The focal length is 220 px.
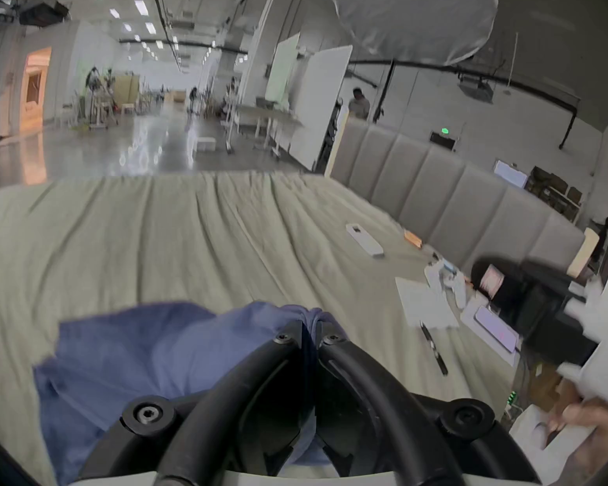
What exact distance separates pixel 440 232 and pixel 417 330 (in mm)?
440

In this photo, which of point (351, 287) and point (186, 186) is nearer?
point (351, 287)

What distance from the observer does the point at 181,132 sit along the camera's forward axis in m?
3.519

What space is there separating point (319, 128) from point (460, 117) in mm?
5663

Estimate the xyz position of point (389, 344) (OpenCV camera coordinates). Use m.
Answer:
(0.154, 0.186, 0.362)

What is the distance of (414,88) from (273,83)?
5761 millimetres

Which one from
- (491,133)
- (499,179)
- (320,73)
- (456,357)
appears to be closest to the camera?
(456,357)

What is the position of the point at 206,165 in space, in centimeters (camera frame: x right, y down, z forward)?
(-112.3, -87.7, 230.8)

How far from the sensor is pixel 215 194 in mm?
670

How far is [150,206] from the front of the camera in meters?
0.520

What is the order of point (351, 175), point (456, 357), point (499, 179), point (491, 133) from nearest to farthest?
point (456, 357)
point (499, 179)
point (351, 175)
point (491, 133)

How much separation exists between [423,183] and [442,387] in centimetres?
67.2

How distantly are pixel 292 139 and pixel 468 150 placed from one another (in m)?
5.461

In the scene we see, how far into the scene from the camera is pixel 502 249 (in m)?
0.510

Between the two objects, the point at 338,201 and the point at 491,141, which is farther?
the point at 491,141

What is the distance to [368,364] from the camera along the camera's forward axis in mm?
70

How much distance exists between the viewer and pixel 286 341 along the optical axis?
0.087 m

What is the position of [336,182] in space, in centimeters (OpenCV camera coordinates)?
(16.4, -30.1, 107.7)

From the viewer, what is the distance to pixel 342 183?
1.069m

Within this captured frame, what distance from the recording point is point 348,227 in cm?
69.7

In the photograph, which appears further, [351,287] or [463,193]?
[463,193]

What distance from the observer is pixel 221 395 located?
5.5 cm

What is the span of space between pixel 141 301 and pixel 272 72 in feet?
15.387
